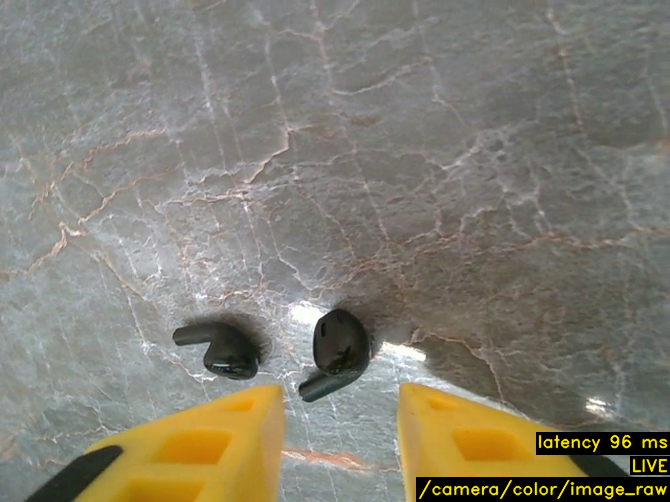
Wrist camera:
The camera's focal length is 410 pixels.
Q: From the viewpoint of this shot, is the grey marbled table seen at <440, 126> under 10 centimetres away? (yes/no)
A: yes
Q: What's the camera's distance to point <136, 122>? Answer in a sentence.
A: I'd estimate 12.2 centimetres.
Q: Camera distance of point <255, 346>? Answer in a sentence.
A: The depth is 12.6 centimetres.
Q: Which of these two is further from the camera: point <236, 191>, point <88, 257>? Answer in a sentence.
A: It's point <88, 257>.
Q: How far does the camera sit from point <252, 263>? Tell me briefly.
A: 11.7 centimetres or so.
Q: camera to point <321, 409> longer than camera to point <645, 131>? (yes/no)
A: yes
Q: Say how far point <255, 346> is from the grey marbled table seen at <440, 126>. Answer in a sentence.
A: I'd say 8.3 centimetres.
